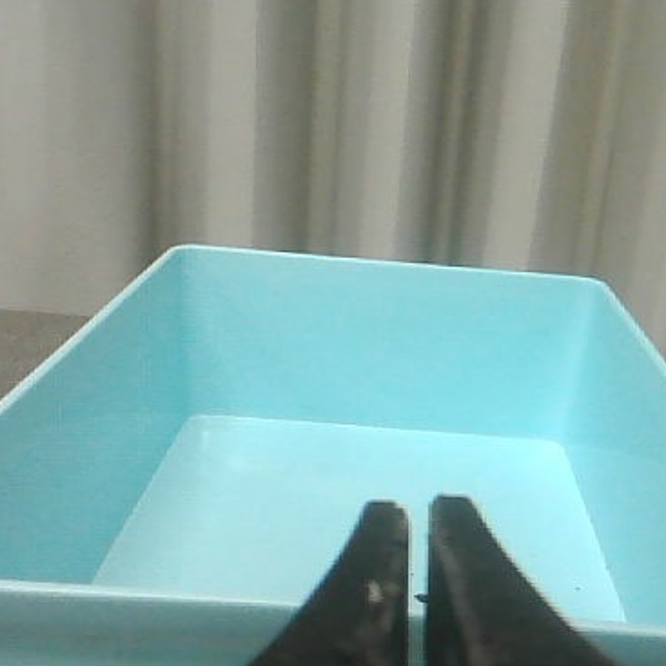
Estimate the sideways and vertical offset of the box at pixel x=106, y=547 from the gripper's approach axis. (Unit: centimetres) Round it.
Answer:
Left: 13 cm / down: 14 cm
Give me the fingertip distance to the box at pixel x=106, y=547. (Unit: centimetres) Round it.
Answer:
About 30 cm
